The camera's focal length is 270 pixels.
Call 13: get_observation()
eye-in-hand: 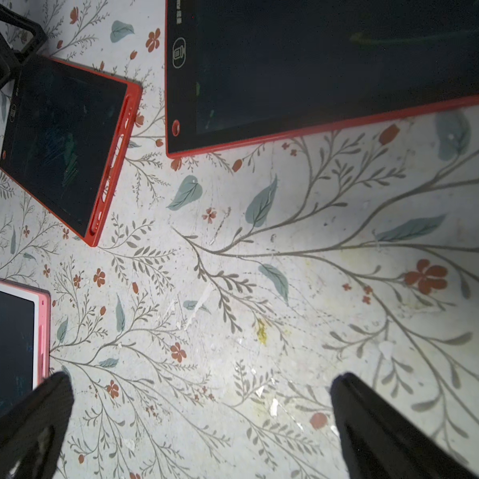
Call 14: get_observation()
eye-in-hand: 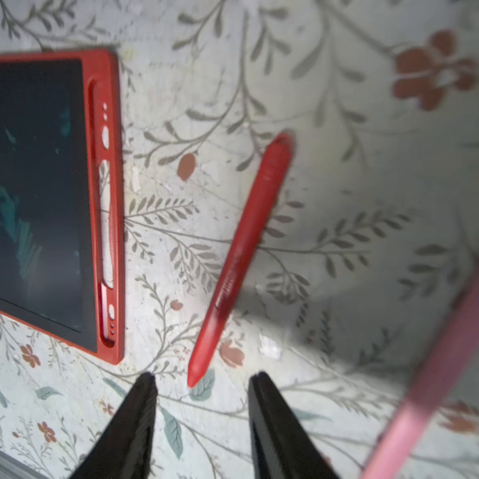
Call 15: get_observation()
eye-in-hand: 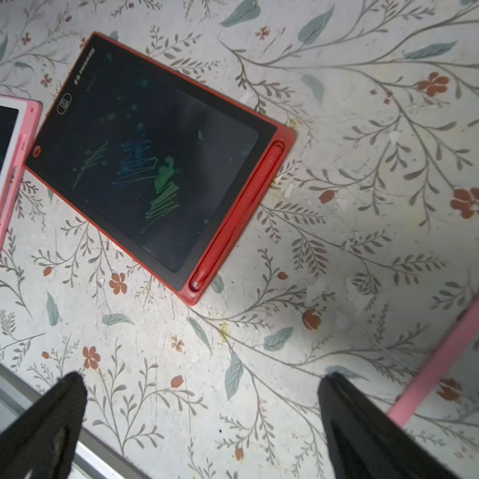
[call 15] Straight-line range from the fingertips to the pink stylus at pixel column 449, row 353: 6.3 inches.
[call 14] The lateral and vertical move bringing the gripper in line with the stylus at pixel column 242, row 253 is 0.5 inches right and 1.4 inches up.
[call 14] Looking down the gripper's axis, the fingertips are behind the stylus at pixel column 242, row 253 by 1.1 inches.
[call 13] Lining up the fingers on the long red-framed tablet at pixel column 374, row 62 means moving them 3.4 inches right and 3.9 inches up.
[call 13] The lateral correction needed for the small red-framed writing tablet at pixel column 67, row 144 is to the left.
